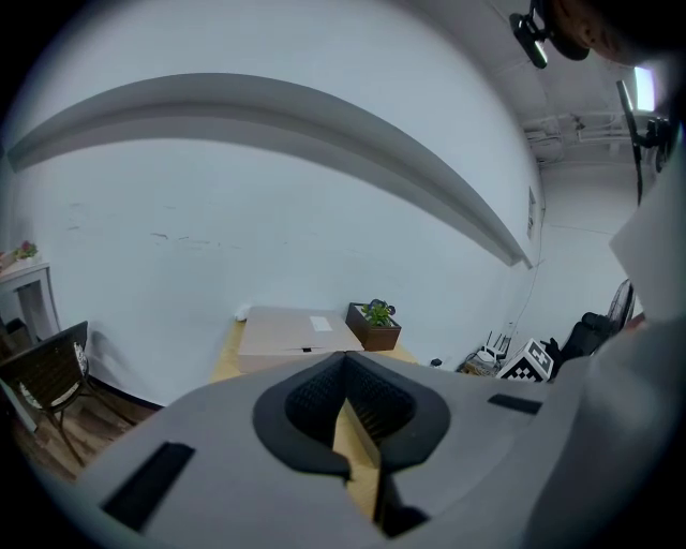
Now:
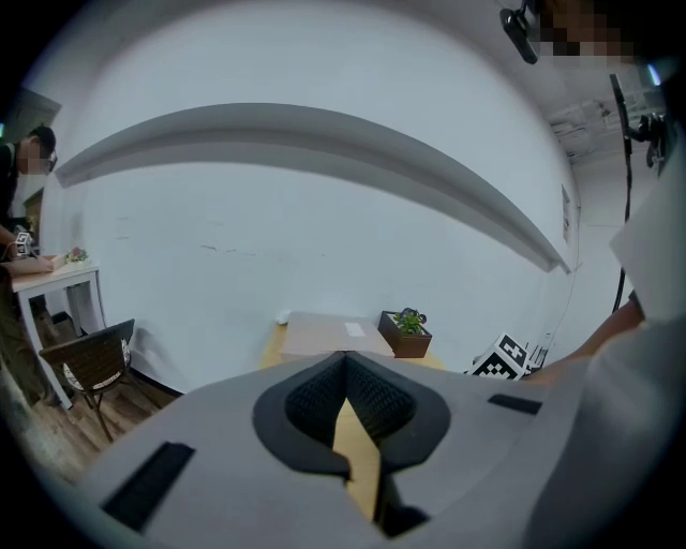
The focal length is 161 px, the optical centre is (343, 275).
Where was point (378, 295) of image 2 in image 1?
[346, 286]
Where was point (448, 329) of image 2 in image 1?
[415, 317]
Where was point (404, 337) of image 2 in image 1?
[373, 329]
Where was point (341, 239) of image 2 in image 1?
[306, 226]
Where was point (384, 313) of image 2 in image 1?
[351, 305]
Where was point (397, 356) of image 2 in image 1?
[366, 349]
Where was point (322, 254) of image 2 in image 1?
[284, 242]
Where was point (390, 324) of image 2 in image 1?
[358, 316]
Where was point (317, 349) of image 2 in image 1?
[280, 347]
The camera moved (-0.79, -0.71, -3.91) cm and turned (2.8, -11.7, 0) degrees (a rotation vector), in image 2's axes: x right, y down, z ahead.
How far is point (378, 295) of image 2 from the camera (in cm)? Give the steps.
Same point in image 1: (346, 286)
Lens distortion: small
Corrected for the turn = (346, 286) rotated by (-2.8, 11.7, 0) degrees = (380, 294)
Disparity in x = 380 - 378 = 2 px, too small to triangulate
Depth by eye: about 66.4 cm
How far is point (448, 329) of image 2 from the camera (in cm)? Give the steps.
Same point in image 1: (415, 317)
Lens distortion: too large to triangulate
Depth by eye: about 76.9 cm
